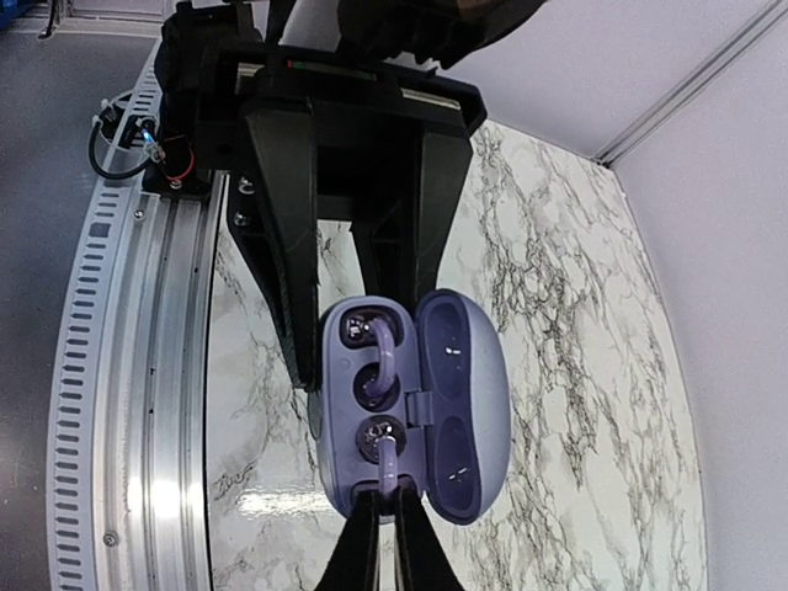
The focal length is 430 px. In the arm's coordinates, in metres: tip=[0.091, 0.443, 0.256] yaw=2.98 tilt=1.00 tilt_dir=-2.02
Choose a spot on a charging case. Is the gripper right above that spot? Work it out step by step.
Charging case: at (447, 399)
Going straight down, the gripper lands at: (257, 495)
Gap right in the picture ≈ 0.015 m
Gap up in the picture ≈ 0.028 m
Picture right, in the arm's axes = (cos(yaw), sin(yaw)) = (cos(2.98), sin(2.98)) = (-0.987, 0.161)
Picture up, in the arm's axes = (-sin(yaw), cos(yaw)) = (-0.161, -0.987)
Move = gap right · picture right + gap up · picture up = 0.015 · (-0.987, 0.161) + 0.028 · (-0.161, -0.987) = (-0.019, -0.025) m
New position = tip + move = (0.091, 0.443) + (-0.019, -0.025) = (0.072, 0.418) m
Distance to move = √((-0.019)² + (-0.025)²) = 0.031 m
Lined up (within 0.02 m)? 0.031 ≥ 0.02, so no
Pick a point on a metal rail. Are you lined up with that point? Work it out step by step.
Metal rail: at (127, 517)
Going straight down, the gripper lands at: (257, 495)
Gap right in the picture ≈ -0.098 m
Gap up in the picture ≈ -0.030 m
Picture right, in the arm's axes = (cos(yaw), sin(yaw)) = (cos(2.98), sin(2.98)) = (-0.987, 0.161)
Picture up, in the arm's axes = (-sin(yaw), cos(yaw)) = (-0.161, -0.987)
Move = gap right · picture right + gap up · picture up = -0.098 · (-0.987, 0.161) + (-0.030) · (-0.161, -0.987) = (0.102, 0.014) m
New position = tip + move = (0.091, 0.443) + (0.102, 0.014) = (0.193, 0.457) m
Distance to move = √(0.102² + 0.014²) = 0.103 m
Lined up (within 0.02 m)? 0.103 ≥ 0.02, so no
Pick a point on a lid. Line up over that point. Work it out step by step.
Lid: at (463, 368)
Going straight down, the gripper lands at: (257, 495)
Gap right in the picture ≈ 0.014 m
Gap up in the picture ≈ 0.033 m
Picture right, in the arm's axes = (cos(yaw), sin(yaw)) = (cos(2.98), sin(2.98)) = (-0.987, 0.161)
Picture up, in the arm's axes = (-sin(yaw), cos(yaw)) = (-0.161, -0.987)
Move = gap right · picture right + gap up · picture up = 0.014 · (-0.987, 0.161) + 0.033 · (-0.161, -0.987) = (-0.019, -0.030) m
New position = tip + move = (0.091, 0.443) + (-0.019, -0.030) = (0.072, 0.413) m
Distance to move = √((-0.019)² + (-0.030)²) = 0.036 m
Lined up before moving (within 0.02 m)? 0.036 ≥ 0.02, so no
